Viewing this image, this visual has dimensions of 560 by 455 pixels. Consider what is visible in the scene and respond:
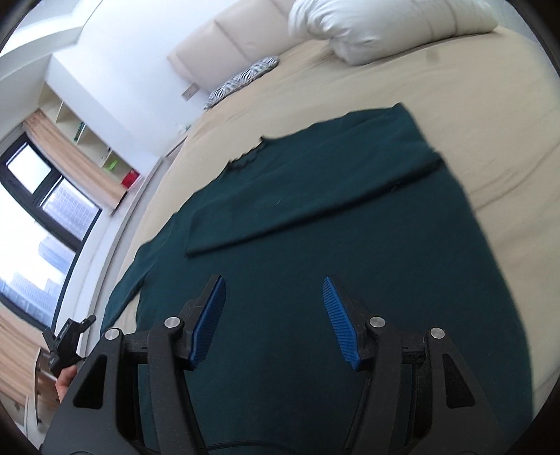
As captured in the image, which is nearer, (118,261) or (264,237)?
(264,237)

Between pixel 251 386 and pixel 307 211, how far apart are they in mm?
175

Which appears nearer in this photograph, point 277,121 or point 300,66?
point 277,121

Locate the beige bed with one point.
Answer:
[472, 91]

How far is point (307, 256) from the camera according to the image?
0.198 meters

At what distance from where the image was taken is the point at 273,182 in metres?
0.284

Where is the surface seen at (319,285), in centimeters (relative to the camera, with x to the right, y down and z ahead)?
(3.5, 4.3, 17.5)

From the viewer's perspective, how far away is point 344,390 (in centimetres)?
11.5

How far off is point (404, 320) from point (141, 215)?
164.3cm

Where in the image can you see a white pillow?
(385,25)

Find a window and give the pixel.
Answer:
[38,217]

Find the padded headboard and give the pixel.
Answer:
[228,35]

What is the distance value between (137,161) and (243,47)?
1374mm

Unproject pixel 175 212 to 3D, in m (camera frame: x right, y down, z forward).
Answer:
(-0.215, -0.044, 0.436)

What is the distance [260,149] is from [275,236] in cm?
20.7

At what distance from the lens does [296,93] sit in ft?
1.636

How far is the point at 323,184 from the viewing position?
23.3 cm

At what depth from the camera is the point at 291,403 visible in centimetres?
12.8

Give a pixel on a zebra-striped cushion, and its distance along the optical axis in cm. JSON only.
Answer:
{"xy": [242, 81], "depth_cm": 108.7}

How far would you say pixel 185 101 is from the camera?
1.578 meters

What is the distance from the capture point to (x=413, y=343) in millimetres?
65

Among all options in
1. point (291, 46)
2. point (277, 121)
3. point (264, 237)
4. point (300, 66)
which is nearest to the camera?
point (264, 237)
